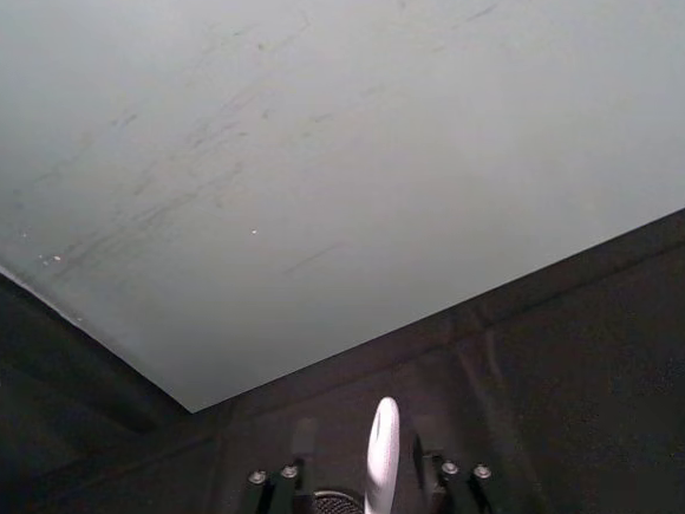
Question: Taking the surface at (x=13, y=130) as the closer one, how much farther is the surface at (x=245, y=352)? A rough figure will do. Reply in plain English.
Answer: 25 cm, approximately.

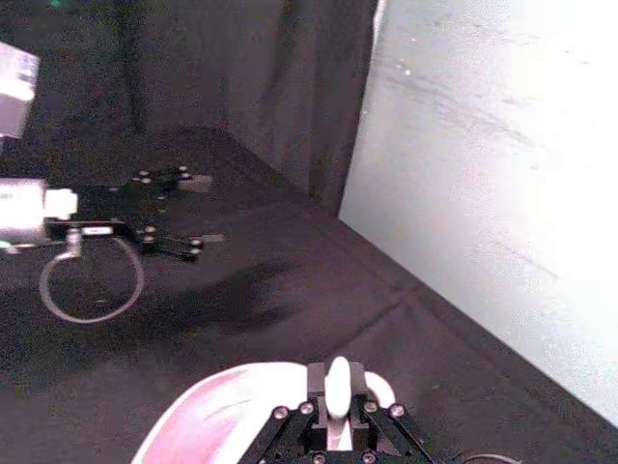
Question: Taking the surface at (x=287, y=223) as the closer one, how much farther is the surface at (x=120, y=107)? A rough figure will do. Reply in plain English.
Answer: 13 cm, approximately.

